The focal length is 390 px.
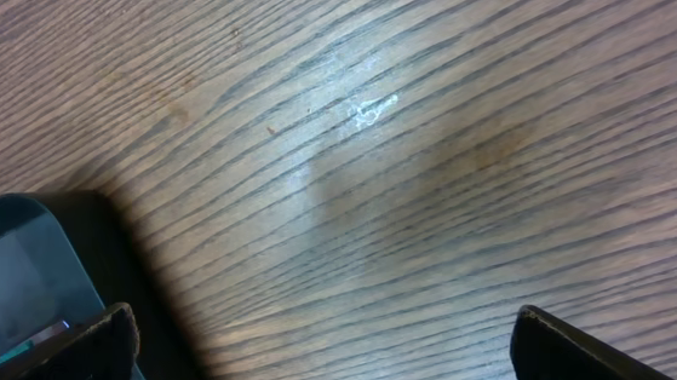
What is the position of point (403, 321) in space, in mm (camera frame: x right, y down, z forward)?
(34, 68, 206)

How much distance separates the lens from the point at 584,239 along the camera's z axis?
0.18m

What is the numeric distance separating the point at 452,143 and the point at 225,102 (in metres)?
0.11

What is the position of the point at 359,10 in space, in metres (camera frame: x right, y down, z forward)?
(0.009, -0.082, 0.178)

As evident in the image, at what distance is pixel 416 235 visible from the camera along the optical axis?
0.20m

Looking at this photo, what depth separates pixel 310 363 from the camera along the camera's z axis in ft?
0.72

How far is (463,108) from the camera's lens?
0.18 metres

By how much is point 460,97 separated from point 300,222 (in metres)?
0.10

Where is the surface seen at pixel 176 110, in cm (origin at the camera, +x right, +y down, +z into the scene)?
(-8.5, -4.2, 20.1)

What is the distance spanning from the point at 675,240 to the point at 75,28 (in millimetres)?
309

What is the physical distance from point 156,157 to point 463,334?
186 mm

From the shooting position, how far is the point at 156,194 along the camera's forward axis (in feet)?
0.70

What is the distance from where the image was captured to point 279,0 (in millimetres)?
182

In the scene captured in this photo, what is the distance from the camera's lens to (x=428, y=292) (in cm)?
20.1

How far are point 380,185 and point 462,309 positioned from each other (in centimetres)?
7.4

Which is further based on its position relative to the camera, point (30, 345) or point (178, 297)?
point (30, 345)

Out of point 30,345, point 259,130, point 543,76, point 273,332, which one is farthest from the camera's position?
point 30,345

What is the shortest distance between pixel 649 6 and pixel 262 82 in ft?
0.55

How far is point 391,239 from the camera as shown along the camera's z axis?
0.649 feet

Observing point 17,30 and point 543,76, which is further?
point 17,30

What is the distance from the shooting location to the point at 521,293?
0.634 ft

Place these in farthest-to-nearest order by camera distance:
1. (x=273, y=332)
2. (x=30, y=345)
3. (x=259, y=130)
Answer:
(x=30, y=345) > (x=273, y=332) > (x=259, y=130)

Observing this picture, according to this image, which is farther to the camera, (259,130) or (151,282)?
(151,282)
